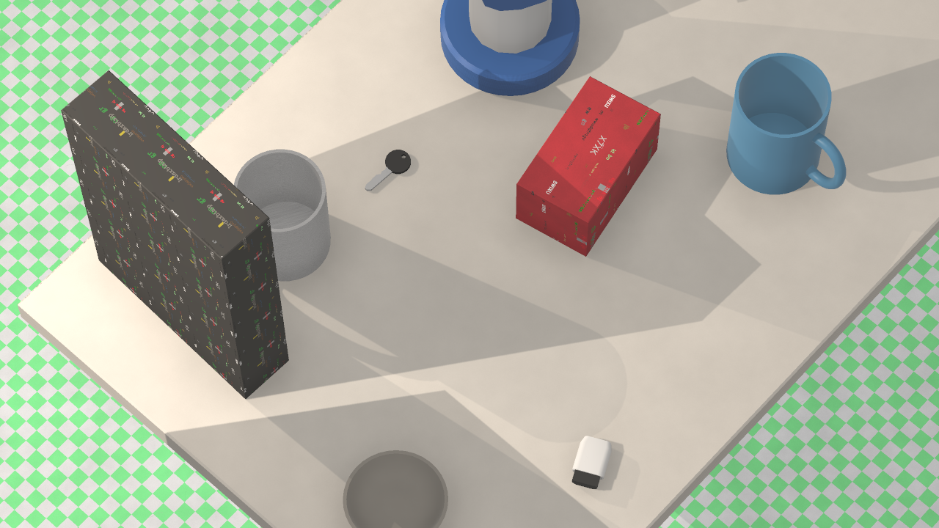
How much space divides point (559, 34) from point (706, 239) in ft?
0.745

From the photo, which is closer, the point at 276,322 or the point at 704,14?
the point at 276,322

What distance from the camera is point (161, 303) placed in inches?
107.30

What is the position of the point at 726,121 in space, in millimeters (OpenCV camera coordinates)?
(228, -126, 2846)

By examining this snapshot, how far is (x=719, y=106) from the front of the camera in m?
2.852

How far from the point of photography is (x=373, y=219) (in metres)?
2.806

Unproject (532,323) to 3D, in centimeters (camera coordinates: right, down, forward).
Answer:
(5.4, 5.1, 276.3)

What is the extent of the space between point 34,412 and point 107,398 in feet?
0.268

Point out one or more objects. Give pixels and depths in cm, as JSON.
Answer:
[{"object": "bowl", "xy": [395, 493], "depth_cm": 269.2}, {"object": "mug", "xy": [290, 208], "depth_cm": 280.6}]

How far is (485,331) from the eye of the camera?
2760mm

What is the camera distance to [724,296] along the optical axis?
109.18 inches

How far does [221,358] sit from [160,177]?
238 mm

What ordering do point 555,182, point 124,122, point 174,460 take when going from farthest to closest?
point 174,460
point 555,182
point 124,122

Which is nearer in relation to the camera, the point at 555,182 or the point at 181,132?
the point at 555,182

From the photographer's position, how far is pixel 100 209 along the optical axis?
2.660 m

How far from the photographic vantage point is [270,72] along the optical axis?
286.9 centimetres

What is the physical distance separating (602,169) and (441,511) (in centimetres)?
32.8

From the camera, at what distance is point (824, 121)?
8.955 ft
